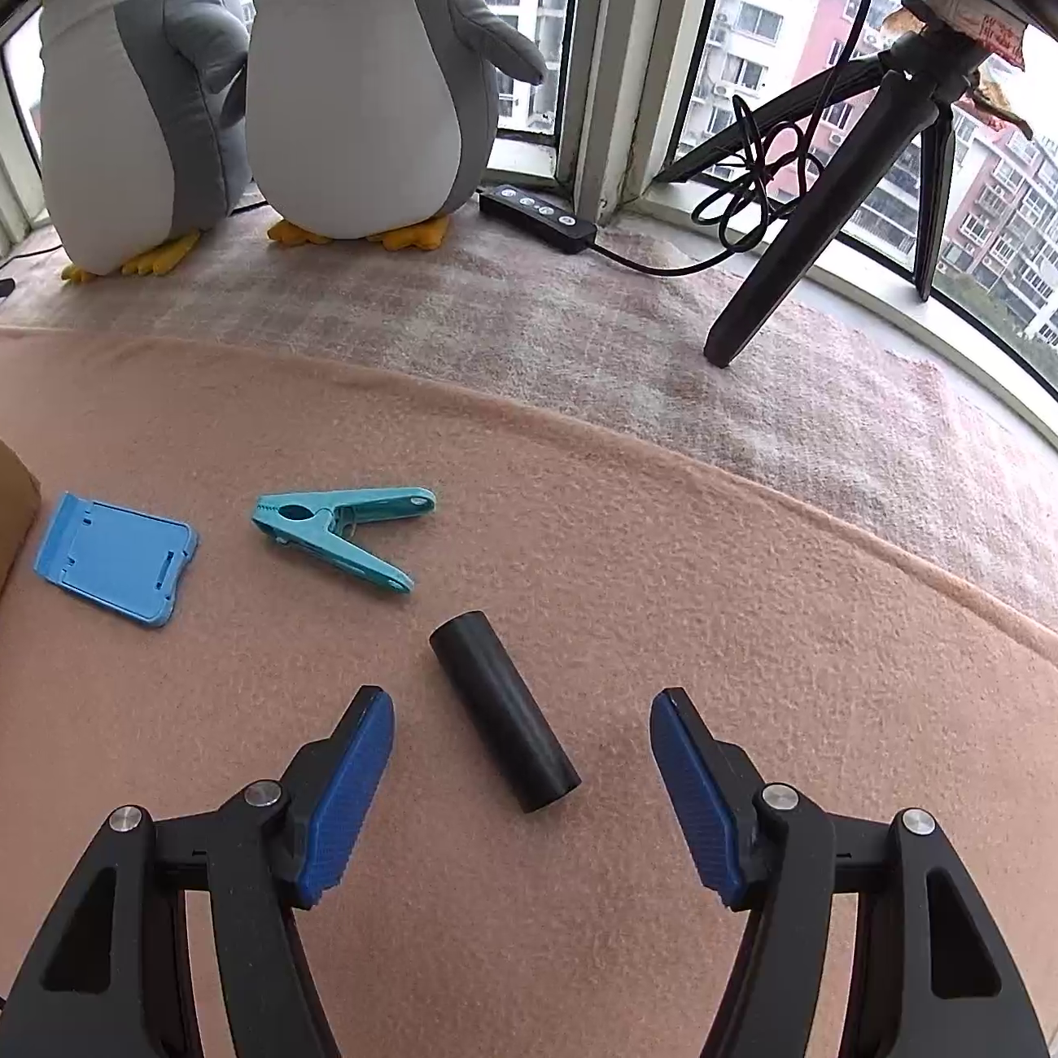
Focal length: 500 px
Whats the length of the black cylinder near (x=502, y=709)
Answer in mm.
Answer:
about 51 millimetres
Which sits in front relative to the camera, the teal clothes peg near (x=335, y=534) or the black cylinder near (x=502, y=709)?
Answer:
the black cylinder
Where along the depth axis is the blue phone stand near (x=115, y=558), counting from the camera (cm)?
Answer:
about 13.5 centimetres
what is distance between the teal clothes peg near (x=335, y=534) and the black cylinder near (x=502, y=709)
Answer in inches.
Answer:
about 2.7 inches
